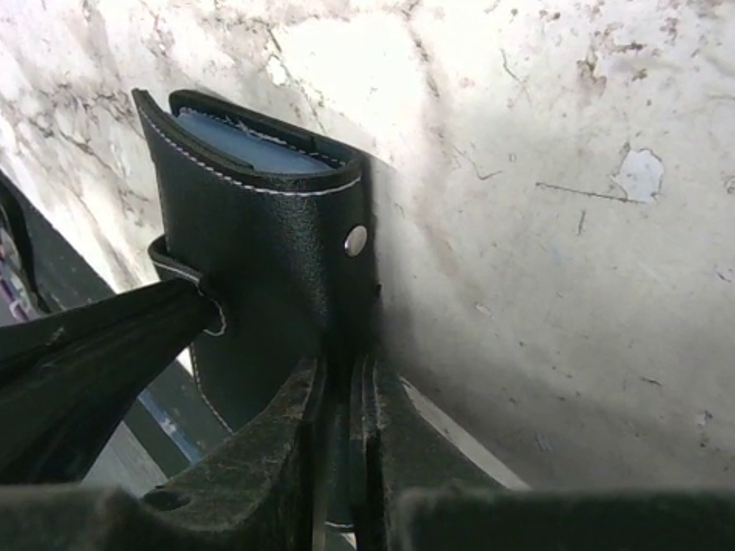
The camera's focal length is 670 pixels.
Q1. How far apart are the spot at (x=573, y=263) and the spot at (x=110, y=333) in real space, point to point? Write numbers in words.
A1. one hundred one millimetres

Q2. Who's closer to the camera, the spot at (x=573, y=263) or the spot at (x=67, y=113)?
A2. the spot at (x=573, y=263)

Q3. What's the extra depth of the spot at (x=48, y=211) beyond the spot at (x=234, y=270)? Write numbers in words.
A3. one hundred ninety-five millimetres

